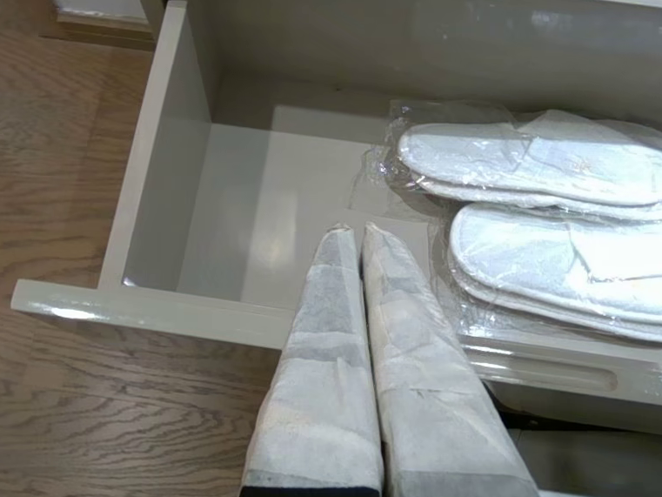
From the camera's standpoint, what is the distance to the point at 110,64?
108.7 centimetres

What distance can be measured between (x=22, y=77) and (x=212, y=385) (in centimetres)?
69.9

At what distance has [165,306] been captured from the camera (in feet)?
1.060

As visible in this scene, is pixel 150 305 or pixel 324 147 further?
pixel 324 147

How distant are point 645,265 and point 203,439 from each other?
66.3cm

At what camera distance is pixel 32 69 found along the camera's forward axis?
3.533 feet

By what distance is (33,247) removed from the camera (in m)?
0.964

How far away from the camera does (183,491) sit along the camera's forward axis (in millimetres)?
850

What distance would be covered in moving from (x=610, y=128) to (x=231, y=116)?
0.377m

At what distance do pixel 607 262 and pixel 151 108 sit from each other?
0.417 m

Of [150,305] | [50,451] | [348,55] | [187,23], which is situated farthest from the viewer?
[50,451]

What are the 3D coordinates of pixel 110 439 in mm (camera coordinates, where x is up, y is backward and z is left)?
(-300, -869, 348)

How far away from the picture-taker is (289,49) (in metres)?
0.555

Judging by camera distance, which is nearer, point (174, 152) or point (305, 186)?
point (174, 152)

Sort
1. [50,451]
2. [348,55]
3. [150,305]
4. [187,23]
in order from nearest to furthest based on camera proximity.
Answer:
1. [150,305]
2. [187,23]
3. [348,55]
4. [50,451]

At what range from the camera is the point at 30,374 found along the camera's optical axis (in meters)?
0.894

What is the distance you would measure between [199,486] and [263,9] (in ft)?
2.264

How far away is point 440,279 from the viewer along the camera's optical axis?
547 millimetres

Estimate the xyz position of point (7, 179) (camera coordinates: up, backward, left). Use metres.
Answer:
(0.123, -1.002, 0.580)

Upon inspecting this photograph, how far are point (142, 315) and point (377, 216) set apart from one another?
0.997 ft

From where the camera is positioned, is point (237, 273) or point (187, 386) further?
point (187, 386)

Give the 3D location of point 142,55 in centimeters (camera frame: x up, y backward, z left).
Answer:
(36.6, -108.4, 35.9)

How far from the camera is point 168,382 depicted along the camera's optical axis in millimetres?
901
